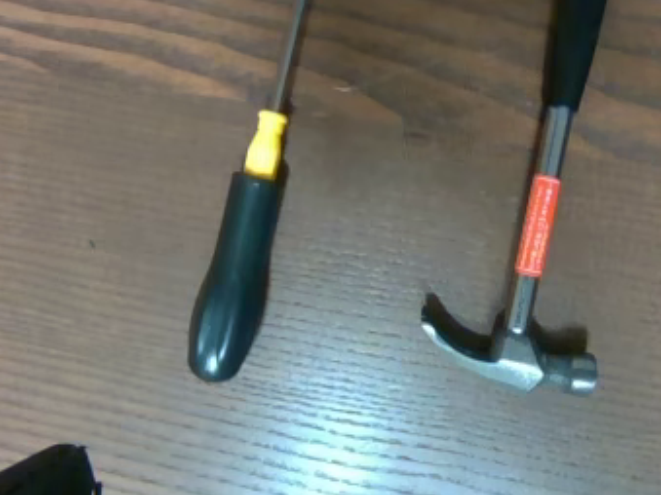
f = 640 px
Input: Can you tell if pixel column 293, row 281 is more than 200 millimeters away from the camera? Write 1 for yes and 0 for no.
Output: 1
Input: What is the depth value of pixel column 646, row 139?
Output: 222 millimeters.
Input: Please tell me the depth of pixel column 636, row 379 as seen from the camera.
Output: 229 millimeters.
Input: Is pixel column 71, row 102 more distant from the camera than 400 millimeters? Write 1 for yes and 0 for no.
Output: 0
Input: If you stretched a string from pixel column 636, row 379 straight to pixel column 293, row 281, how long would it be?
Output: 136 millimeters.
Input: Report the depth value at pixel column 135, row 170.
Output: 251 millimeters.
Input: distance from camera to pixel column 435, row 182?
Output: 234 millimeters.
